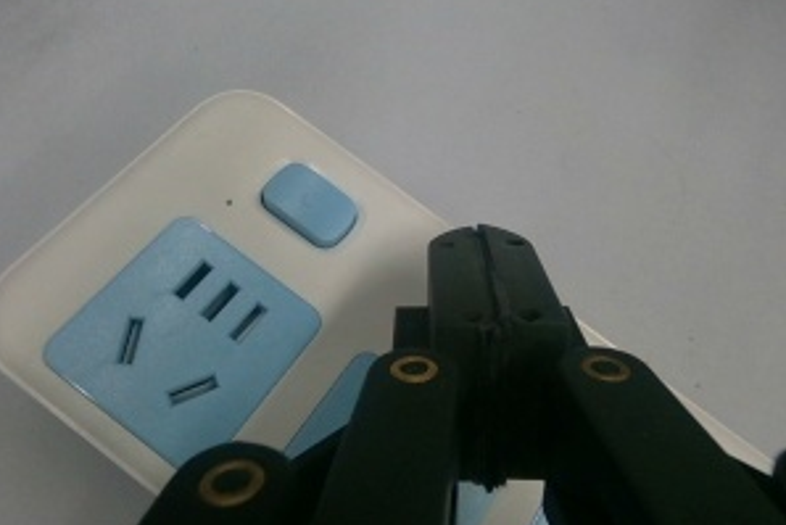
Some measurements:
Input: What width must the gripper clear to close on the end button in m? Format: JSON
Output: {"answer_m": 0.012}
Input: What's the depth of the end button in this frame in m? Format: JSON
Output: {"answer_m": 0.115}
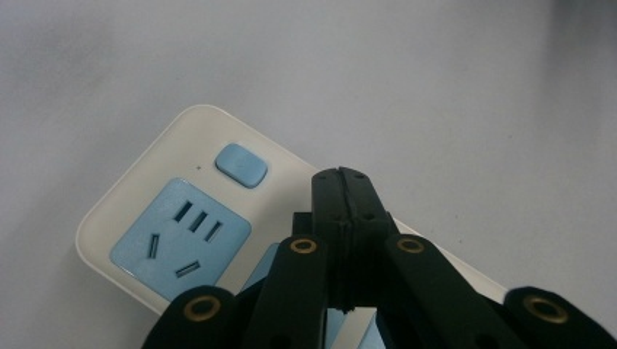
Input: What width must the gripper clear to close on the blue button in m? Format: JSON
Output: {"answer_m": 0.012}
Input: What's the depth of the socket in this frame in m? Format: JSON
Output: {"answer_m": 0.108}
